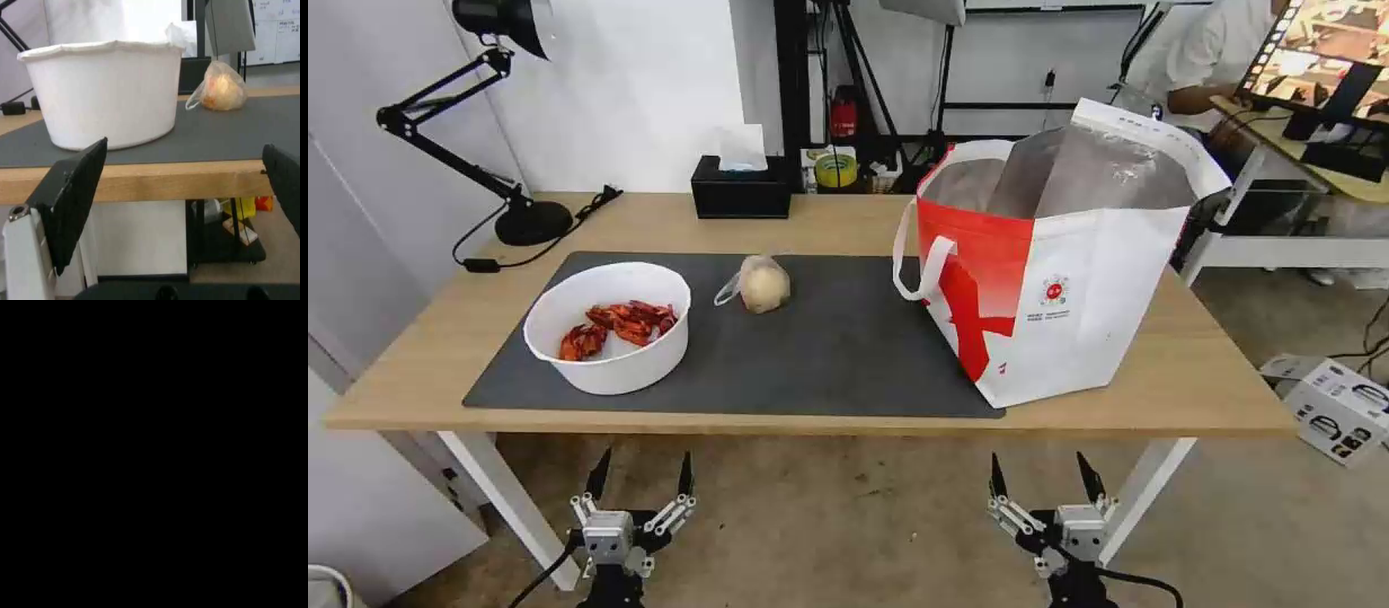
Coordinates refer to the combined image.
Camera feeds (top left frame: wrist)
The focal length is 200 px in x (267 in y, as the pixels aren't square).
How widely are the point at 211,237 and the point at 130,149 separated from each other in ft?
3.62

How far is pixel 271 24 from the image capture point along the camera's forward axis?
2.40 meters

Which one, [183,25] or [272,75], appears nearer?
[183,25]

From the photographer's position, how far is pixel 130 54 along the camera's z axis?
229 millimetres

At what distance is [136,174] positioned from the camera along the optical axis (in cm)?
21.4

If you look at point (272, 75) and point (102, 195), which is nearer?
point (102, 195)

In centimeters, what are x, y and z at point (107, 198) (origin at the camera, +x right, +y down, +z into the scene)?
(-4.5, 3.9, 22.4)

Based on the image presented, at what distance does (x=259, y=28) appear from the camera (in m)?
2.44

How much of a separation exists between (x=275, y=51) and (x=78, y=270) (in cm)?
281.7

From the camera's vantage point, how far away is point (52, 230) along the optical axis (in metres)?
0.08

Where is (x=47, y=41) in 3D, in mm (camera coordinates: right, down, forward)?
(-411, -329, 848)

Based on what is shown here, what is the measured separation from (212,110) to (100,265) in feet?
3.07

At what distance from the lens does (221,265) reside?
1.12m

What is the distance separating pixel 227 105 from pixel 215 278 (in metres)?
0.90

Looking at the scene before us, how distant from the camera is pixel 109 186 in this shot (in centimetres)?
21.9

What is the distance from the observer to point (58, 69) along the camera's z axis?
0.23m

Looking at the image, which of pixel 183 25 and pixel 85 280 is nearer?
pixel 183 25
